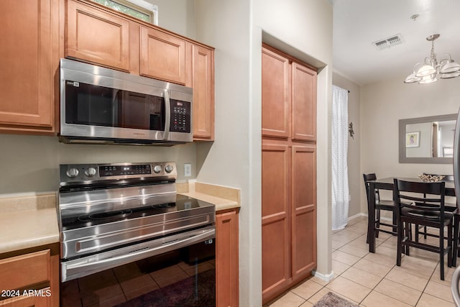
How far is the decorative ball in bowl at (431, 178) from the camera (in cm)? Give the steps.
Edges: (418, 176), (443, 178)
Actual size ≈ 34.0 cm
Size in pixels = √((443 − 418)² + (178 − 176)²) = 25 px
Focal length ≈ 230 px
Distance = focal length × actual size / size in pixels = 230 × 34.0 / 25 = 312.8 cm
